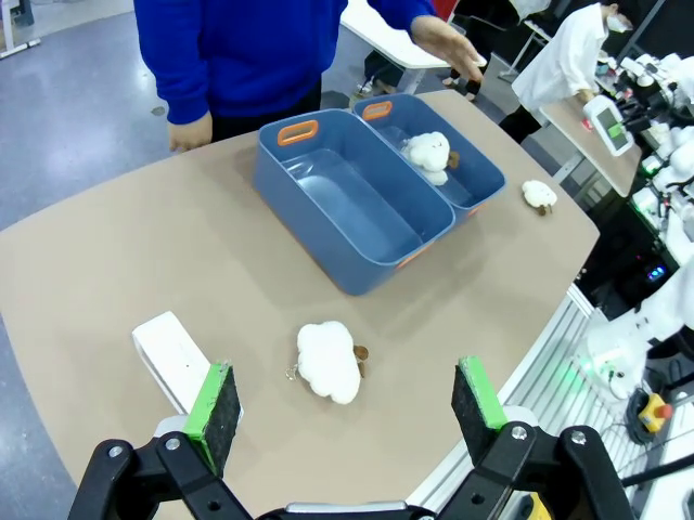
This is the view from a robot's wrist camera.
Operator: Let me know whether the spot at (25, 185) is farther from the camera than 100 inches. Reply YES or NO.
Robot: NO
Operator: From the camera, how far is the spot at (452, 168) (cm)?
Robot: 77 centimetres
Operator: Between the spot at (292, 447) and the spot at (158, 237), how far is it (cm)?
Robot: 32 centimetres
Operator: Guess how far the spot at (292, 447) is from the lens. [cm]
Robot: 41 centimetres
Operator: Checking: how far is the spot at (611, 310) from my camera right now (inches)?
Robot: 90 inches
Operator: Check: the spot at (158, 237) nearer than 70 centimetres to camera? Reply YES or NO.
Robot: YES
